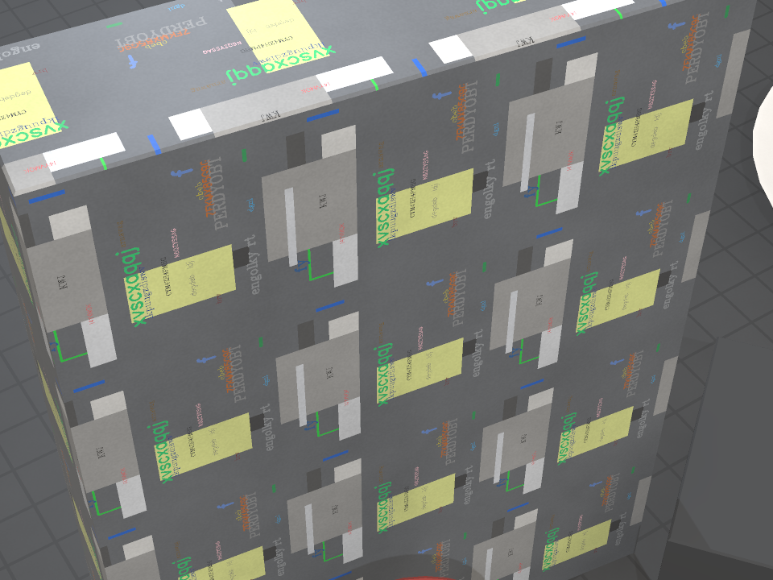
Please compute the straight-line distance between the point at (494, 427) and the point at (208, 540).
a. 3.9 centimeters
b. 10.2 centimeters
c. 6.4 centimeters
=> b.
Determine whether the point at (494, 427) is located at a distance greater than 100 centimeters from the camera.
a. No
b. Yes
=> a.
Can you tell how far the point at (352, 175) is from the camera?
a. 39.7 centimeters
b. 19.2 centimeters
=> a.
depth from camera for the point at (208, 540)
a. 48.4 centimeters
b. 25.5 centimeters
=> a.
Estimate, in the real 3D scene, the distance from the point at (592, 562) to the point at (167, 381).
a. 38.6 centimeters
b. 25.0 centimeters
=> b.
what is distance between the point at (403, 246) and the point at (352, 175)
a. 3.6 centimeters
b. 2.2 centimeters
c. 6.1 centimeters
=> a.
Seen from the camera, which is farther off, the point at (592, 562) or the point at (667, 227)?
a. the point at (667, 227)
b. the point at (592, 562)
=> b.
